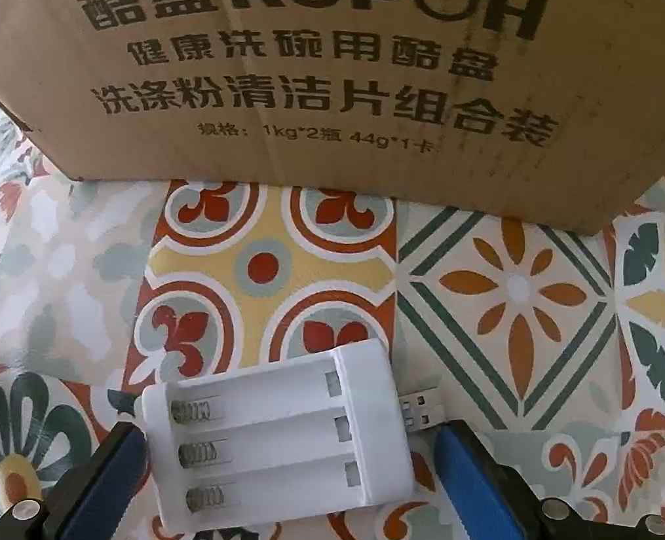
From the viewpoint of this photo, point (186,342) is 13.0 centimeters away.
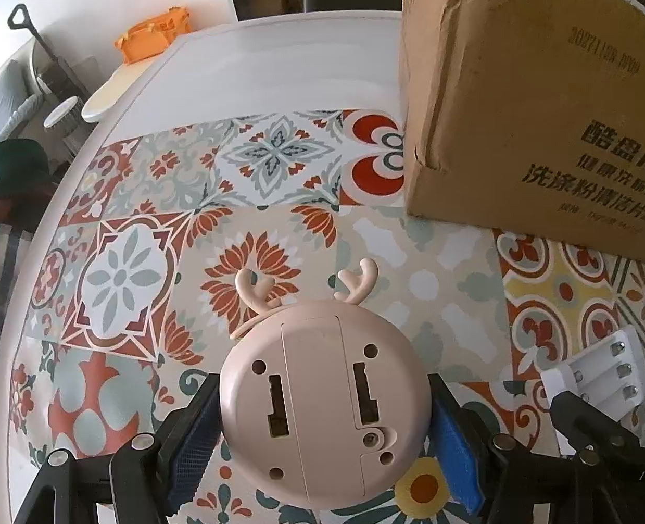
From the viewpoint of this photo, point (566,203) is 13.0 centimeters away.
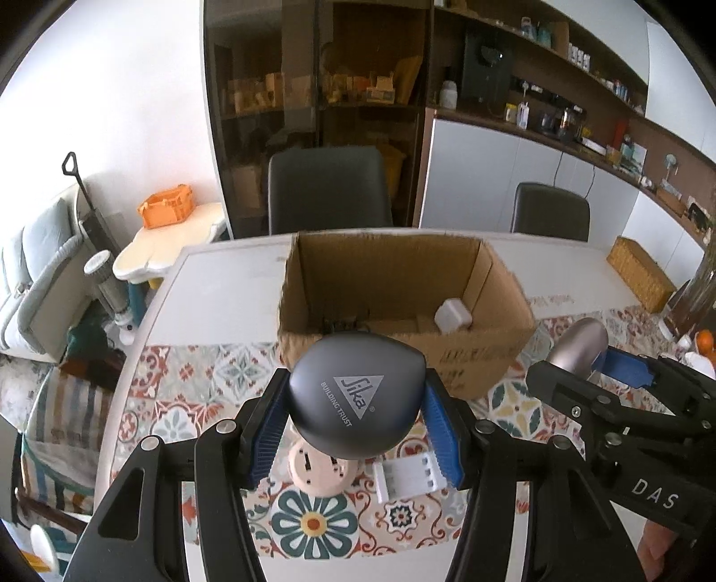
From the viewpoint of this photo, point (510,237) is 62.3 centimeters away.
